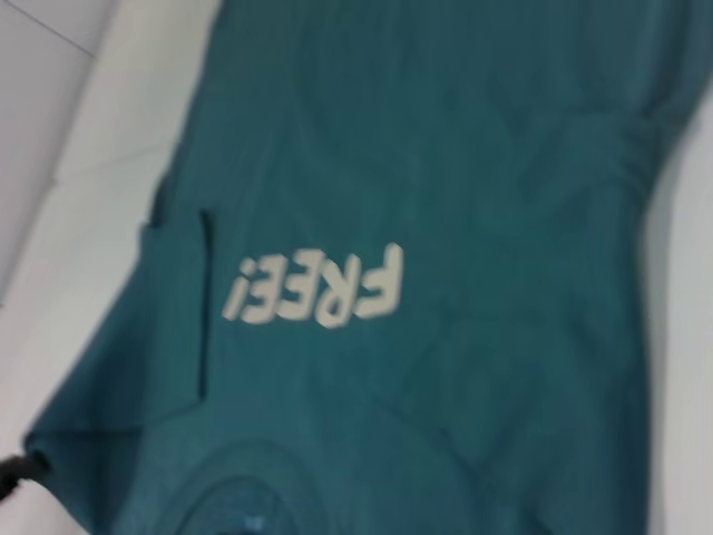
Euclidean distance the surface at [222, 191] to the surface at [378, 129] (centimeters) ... 19.0
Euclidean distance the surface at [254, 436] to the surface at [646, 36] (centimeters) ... 34.7
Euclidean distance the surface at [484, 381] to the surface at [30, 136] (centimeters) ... 83.8
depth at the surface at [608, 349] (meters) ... 0.319
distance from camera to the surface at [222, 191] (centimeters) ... 62.9
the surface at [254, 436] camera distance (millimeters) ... 466
